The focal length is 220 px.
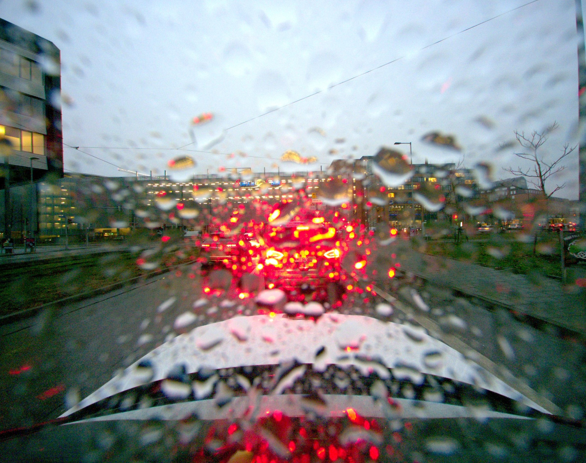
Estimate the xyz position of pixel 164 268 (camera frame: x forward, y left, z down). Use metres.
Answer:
(8.73, 5.26, 1.49)

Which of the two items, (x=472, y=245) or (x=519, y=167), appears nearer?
(x=519, y=167)

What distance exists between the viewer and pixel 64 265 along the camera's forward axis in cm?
1063

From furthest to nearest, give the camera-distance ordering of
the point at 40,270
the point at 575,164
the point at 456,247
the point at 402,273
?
the point at 456,247, the point at 40,270, the point at 402,273, the point at 575,164

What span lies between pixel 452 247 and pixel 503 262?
633cm

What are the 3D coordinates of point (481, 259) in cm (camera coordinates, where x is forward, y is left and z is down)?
(848, -713, 111)

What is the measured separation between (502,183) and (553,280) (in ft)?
16.6

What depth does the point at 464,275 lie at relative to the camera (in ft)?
21.1

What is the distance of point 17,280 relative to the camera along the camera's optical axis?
710cm

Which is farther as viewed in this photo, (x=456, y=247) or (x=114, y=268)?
(x=456, y=247)

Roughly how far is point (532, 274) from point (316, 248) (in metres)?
6.30

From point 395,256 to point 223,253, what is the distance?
8.22 meters

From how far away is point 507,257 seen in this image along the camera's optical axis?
841 cm

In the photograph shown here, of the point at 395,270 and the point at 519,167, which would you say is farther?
the point at 519,167

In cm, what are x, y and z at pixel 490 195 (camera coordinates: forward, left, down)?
(3210, -2839, -495)

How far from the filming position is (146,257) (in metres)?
13.7

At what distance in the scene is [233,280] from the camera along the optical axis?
10.0 meters

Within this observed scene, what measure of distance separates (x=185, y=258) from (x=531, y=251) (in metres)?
17.0

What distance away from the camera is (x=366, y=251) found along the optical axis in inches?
543

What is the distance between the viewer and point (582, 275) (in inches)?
197

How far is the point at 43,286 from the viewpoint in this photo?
600 centimetres

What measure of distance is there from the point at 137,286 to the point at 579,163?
11714 mm

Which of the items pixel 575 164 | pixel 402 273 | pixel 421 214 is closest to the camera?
pixel 575 164
